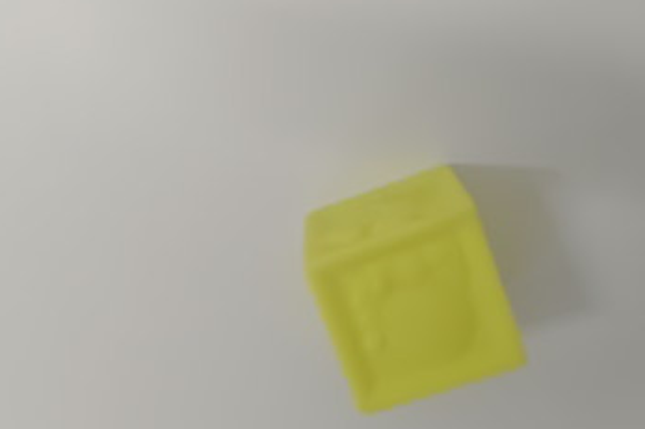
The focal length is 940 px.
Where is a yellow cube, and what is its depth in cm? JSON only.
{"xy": [404, 277], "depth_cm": 28.3}
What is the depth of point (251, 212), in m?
0.33
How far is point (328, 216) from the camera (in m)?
0.32
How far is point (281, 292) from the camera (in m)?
0.34
